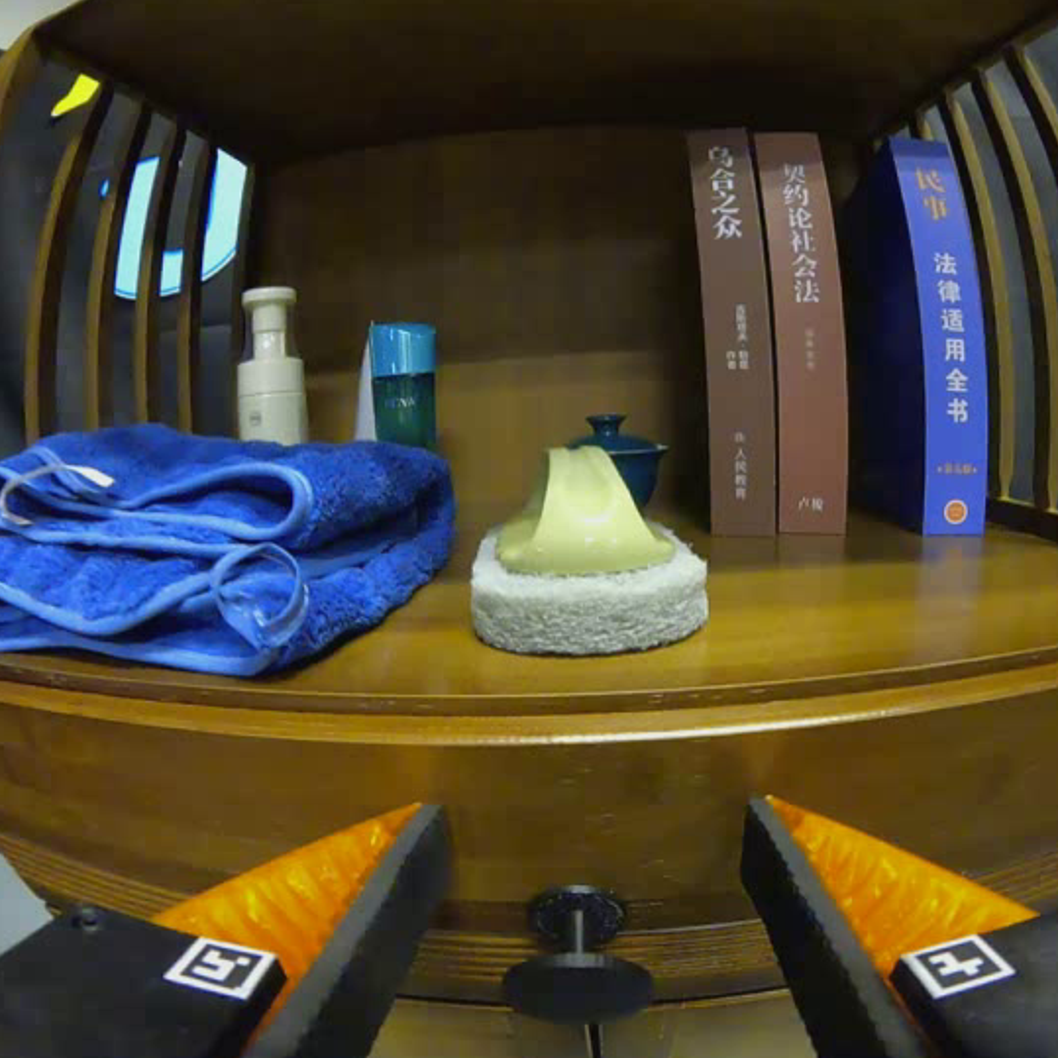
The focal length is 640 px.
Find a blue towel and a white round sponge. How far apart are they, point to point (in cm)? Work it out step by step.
Blue towel: pixel (197, 550), depth ~ 15.9 cm
White round sponge: pixel (597, 613), depth ~ 17.6 cm
Difference across the image ~ 11.7 cm
Depth difference = 17.6 - 15.9 = 1.7 cm
Total distance = sqrt(difference across the image**2 + depth difference**2) = sqrt(11.7**2 + 1.7**2) = 11.8 cm
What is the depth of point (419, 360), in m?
0.335
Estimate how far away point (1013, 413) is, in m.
0.323
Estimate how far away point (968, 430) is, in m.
0.297
